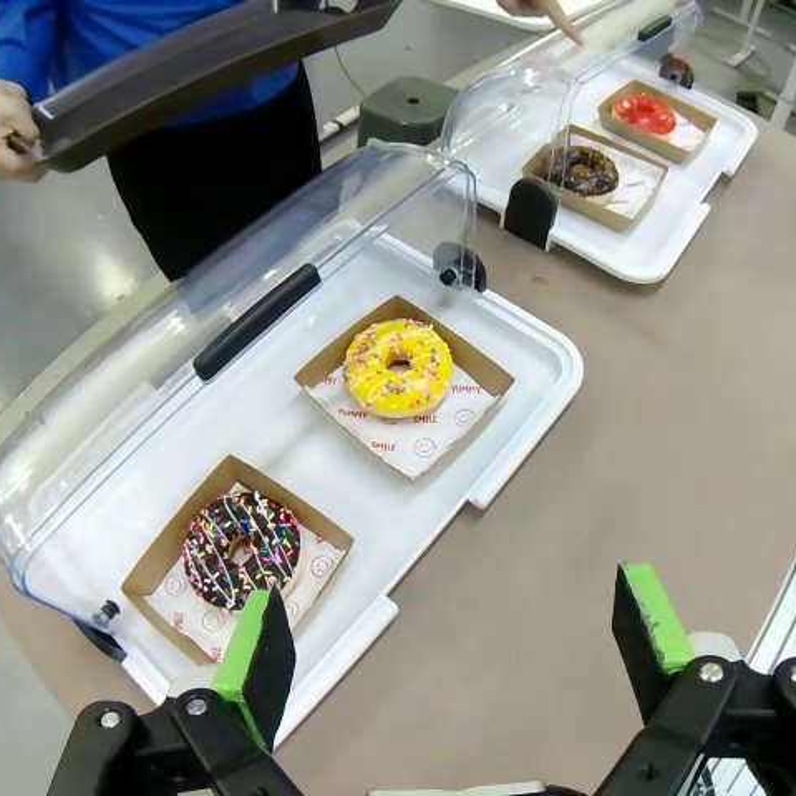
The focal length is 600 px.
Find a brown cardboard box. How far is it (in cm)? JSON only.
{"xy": [592, 208], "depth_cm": 62.8}
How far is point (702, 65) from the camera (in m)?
2.617
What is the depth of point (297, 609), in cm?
42.9
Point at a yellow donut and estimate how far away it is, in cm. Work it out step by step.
Location: (408, 390)
Edge pixels: (345, 368), (451, 368)
Apparent span = 451 - 345 = 106 px
True span ~ 9.0 cm
Depth = focal length * true span / apparent span = 600 * 9.0 / 106 = 50.9 cm
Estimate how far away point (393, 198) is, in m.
0.397
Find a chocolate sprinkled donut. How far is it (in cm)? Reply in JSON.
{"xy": [589, 174], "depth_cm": 65.1}
